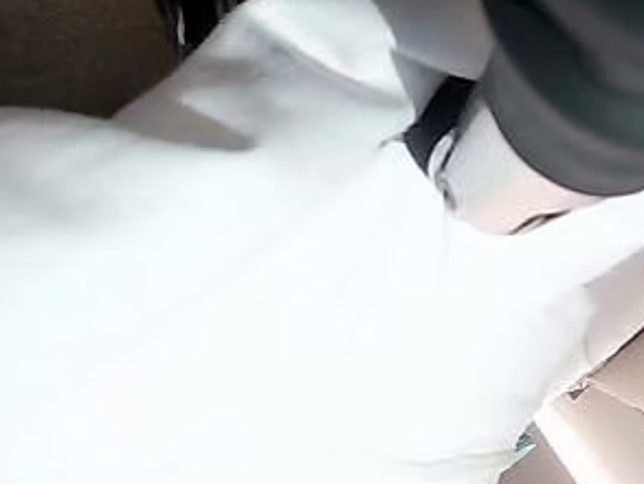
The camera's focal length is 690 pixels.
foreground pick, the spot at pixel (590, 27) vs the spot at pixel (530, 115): spot at pixel (590, 27)
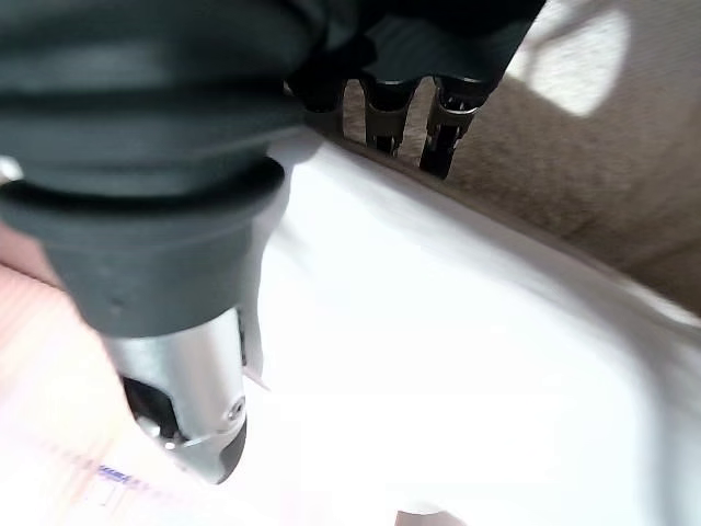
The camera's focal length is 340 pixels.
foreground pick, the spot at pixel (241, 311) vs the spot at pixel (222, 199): spot at pixel (222, 199)
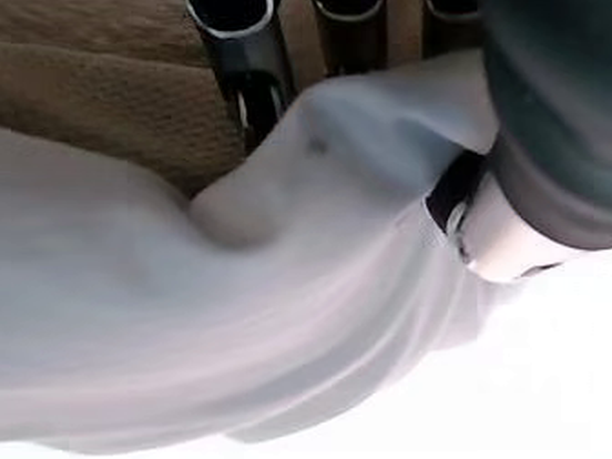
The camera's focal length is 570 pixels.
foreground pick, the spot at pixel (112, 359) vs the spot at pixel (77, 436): spot at pixel (112, 359)
